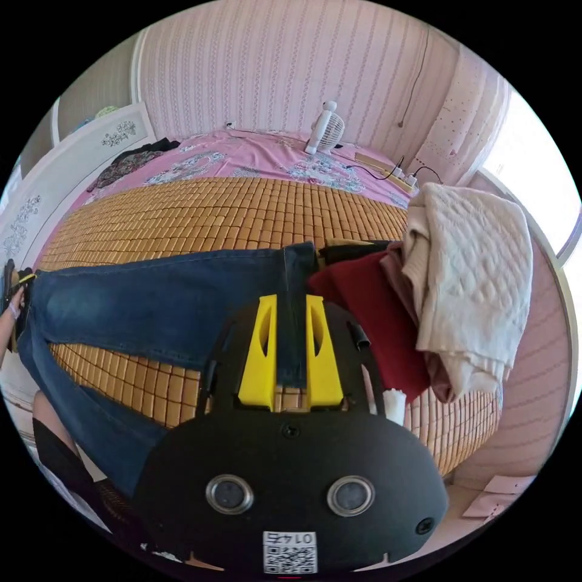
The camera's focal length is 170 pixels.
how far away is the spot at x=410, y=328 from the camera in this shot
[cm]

18.9 cm

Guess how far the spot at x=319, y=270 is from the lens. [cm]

31.7 cm

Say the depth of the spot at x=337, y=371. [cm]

6.7 cm

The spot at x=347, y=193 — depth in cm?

53.7 cm

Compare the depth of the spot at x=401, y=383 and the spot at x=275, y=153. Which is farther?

the spot at x=275, y=153

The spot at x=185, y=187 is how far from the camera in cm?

46.6 cm

